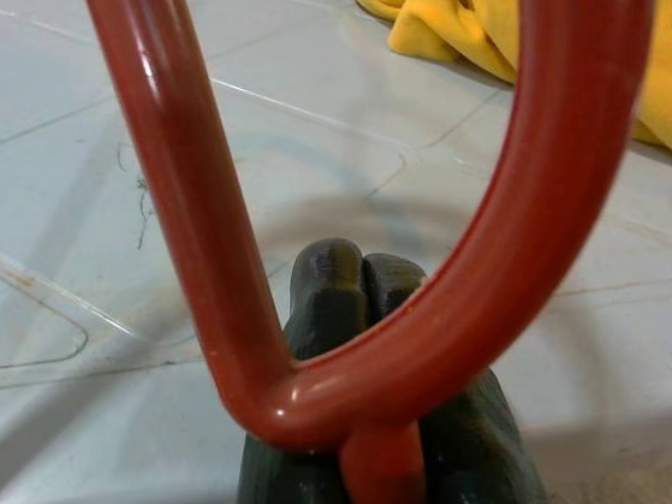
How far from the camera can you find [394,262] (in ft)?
0.300

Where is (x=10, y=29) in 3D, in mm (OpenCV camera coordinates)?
(-165, -113, 241)

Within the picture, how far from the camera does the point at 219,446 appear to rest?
9.1cm

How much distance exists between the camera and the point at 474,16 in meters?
0.207

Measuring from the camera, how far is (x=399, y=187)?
0.514ft

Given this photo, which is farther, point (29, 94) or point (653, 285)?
point (29, 94)

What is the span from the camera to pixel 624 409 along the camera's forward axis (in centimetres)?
10.9

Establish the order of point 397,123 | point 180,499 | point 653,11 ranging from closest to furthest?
1. point 653,11
2. point 180,499
3. point 397,123

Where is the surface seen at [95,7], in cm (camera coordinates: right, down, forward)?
(-2.8, -2.8, 5.5)

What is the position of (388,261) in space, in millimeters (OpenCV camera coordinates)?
(10, 2, 92)

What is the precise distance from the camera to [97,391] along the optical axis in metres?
0.098

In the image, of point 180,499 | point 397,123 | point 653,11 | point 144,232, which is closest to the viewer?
point 653,11

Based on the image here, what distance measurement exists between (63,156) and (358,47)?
0.474 feet

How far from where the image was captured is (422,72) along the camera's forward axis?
8.59 inches

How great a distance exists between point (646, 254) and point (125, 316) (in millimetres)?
144

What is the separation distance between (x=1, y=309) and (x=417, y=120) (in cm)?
14.8

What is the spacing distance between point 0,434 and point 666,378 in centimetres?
14.2

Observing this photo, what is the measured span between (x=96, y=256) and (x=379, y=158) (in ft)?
0.308

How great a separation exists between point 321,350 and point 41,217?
11.1cm

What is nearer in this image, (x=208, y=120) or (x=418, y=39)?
(x=208, y=120)

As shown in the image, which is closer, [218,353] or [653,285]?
[218,353]

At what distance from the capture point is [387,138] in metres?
0.177

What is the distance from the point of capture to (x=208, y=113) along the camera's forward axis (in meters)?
0.056
